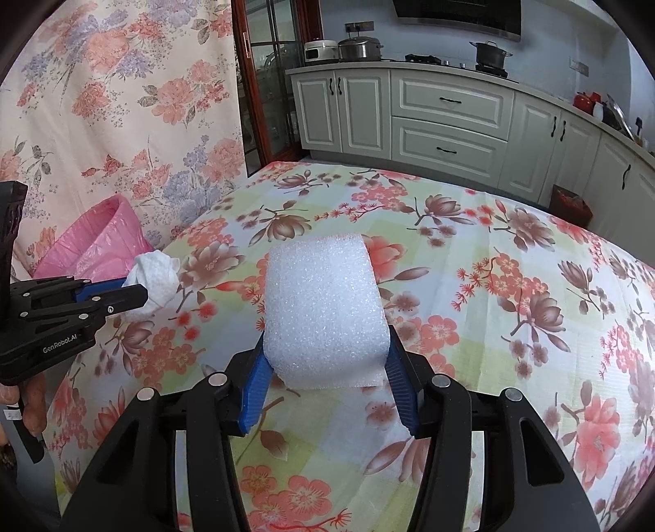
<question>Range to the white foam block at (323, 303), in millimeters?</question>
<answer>105 mm</answer>
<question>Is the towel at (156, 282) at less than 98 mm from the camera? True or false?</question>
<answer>false</answer>
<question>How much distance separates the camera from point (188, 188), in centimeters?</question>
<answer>52.3 cm</answer>
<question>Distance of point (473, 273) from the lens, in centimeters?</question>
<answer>20.8 cm</answer>
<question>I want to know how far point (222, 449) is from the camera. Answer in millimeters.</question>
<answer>47 mm</answer>
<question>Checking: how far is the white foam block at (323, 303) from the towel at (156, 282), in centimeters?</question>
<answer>15.2 cm</answer>
